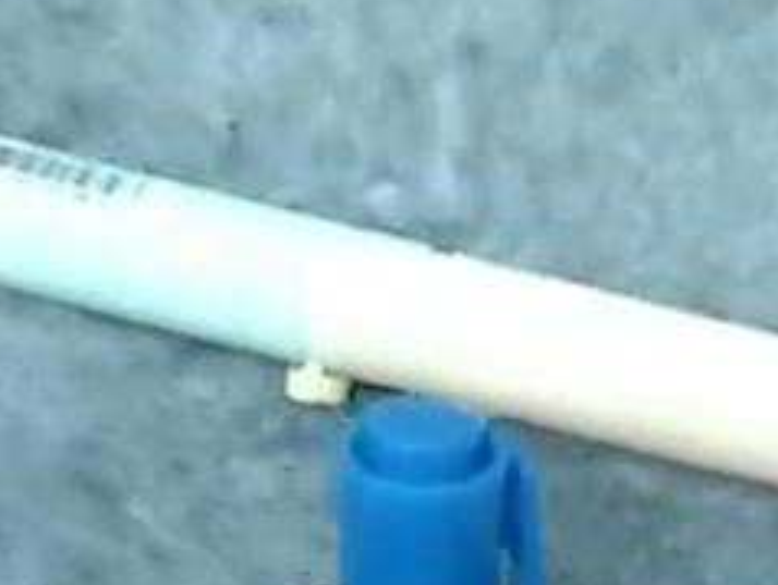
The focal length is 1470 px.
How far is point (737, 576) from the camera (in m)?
0.13
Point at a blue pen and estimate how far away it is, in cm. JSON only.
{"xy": [423, 534], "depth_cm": 10.8}
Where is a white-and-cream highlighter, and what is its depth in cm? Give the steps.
Location: (400, 318)
Edges: (406, 388), (441, 252)
Size in the image = sqrt((441 - 406)**2 + (388 - 252)**2) = 140 px
Physical size ~ 1.2 cm
Depth = focal length * physical size / size in the image = 1470 * 1.2 / 140 = 12.6 cm
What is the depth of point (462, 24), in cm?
11.9
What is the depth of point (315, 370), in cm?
12.2
